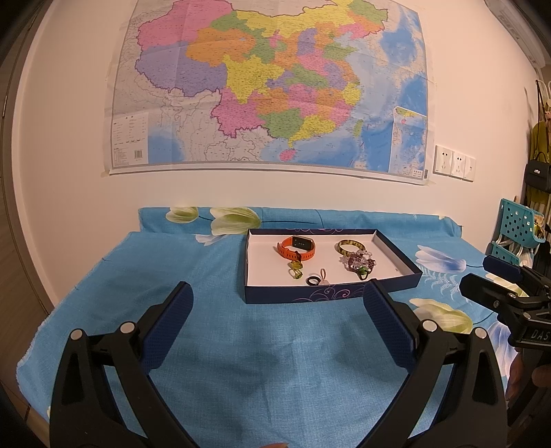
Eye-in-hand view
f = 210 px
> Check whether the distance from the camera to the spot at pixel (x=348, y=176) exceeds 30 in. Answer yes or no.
no
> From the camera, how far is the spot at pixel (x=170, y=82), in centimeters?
39.3 cm, roughly.
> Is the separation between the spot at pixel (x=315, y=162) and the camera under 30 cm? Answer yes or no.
no
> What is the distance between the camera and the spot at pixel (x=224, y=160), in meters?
Depth: 0.480 m.
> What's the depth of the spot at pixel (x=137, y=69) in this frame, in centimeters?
It's about 36.1 cm away.
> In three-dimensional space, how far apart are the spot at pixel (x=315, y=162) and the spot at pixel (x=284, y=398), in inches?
Best guess: 18.6 in.
